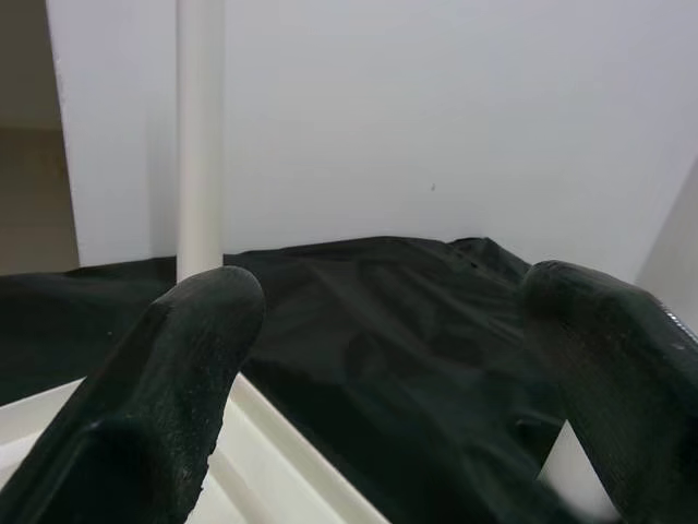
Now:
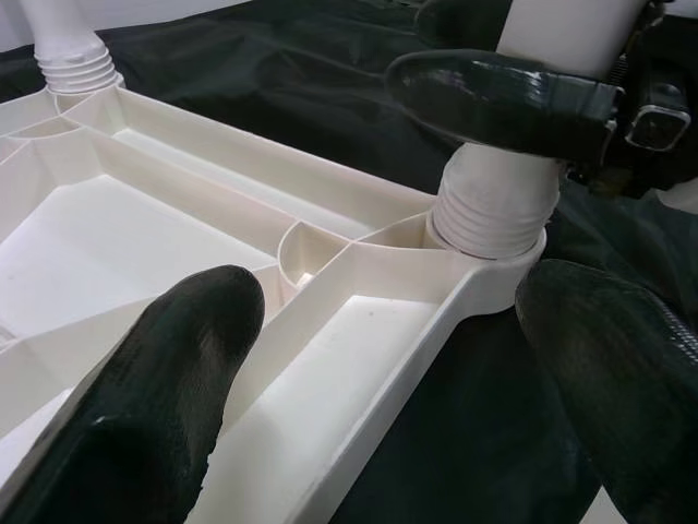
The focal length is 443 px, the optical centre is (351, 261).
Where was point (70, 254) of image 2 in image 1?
out of view
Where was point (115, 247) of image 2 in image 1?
out of view
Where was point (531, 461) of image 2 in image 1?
out of view
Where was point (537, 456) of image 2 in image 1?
out of view
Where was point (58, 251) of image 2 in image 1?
out of view
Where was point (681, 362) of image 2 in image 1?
on the gripper
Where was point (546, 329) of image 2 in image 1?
on the gripper
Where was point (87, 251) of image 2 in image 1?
out of view
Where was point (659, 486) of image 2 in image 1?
on the gripper
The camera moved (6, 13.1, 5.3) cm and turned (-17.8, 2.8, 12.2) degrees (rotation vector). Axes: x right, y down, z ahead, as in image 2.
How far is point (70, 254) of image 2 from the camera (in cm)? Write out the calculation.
In image 1: out of view, so can't triangulate
Depth ~ 21.2 cm
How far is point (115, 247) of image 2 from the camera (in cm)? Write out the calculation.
In image 1: out of view, so can't triangulate
Depth ~ 21.7 cm
